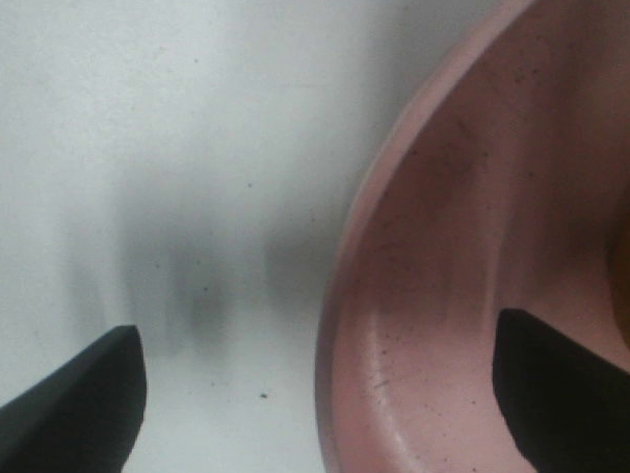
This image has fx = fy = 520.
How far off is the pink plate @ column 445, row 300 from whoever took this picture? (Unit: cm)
13.1
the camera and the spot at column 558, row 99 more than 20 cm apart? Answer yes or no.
no
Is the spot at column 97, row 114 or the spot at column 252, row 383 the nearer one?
spot at column 97, row 114
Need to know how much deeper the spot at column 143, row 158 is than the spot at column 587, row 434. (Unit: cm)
3.8
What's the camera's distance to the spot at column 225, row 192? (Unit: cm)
12.5
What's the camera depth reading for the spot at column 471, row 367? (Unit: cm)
13.7
